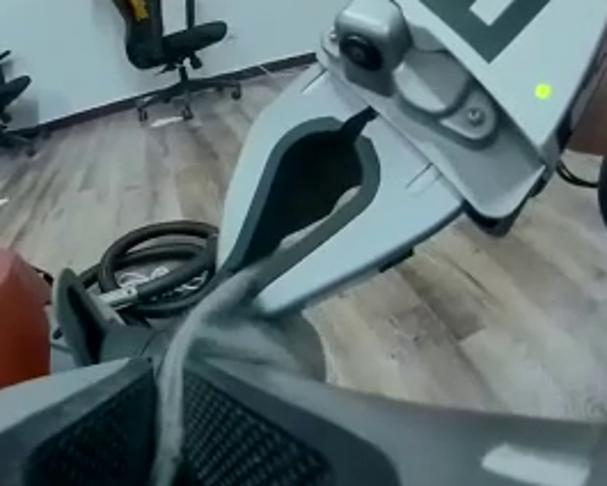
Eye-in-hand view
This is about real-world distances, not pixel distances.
### Measure the spot at pixel 340,184 to the spot at pixel 461,241, straight line.
~77.4 cm

### How far is the spot at pixel 5,351 from me, looking through this camera?
10.3 cm, roughly.

### Checking: how far is the spot at pixel 379,241 from my camera right now?
Depth: 14.9 cm.

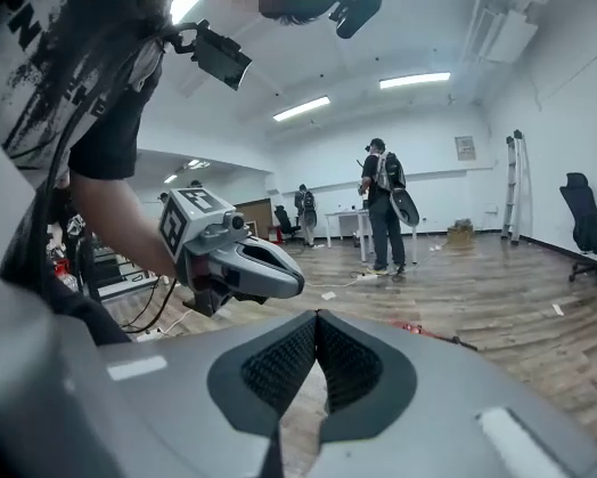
### Measure the spot at pixel 283,186 to the spot at pixel 234,178, straight line.
~171.0 cm

### How far is the spot at pixel 269,209 from me, looking through this camera?
505.7 cm, roughly.

### Checking: how far is the spot at pixel 399,108 from my camera right now?
Depth: 327.9 cm.

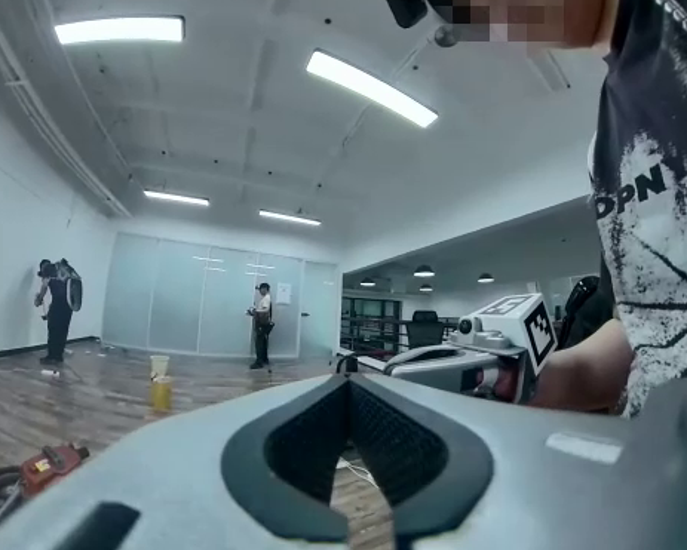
### Measure the spot at pixel 198,160 to the spot at pixel 451,172, straight line.
~445.4 cm

### How far is the spot at pixel 193,171 from me, looking through this camera?
369.3 cm, roughly.

### Checking: how far is the spot at pixel 294,92 from my camera right now?
Depth: 235.8 cm.

